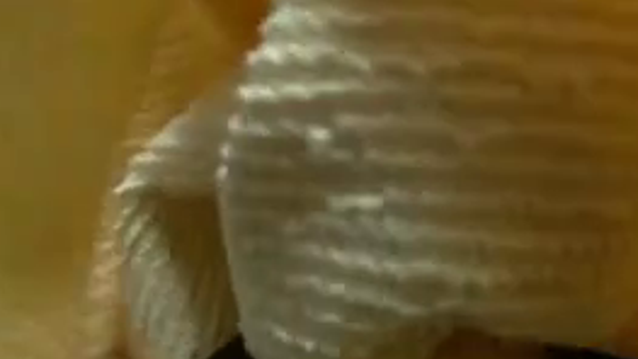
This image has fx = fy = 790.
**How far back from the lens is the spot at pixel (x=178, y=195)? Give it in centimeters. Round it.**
About 9 centimeters.

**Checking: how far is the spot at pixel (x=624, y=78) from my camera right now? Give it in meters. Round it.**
About 0.06 meters.

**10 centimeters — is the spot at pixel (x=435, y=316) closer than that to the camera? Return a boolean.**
True

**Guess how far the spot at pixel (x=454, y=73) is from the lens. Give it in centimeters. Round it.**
Looks like 6 centimeters.

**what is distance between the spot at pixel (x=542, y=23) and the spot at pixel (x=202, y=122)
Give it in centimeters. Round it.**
I'd say 4 centimeters.

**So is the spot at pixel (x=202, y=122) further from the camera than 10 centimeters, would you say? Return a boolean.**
False

